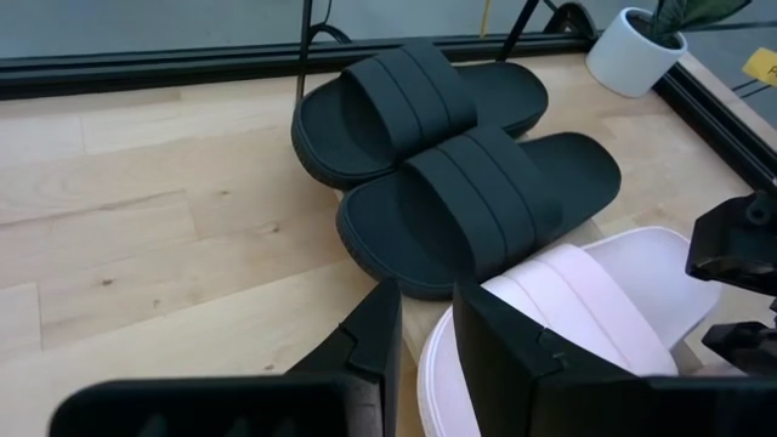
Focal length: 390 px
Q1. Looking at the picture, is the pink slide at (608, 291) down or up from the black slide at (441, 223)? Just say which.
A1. down

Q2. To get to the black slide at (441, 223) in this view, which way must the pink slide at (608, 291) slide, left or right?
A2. left

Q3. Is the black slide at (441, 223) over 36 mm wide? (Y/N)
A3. Y

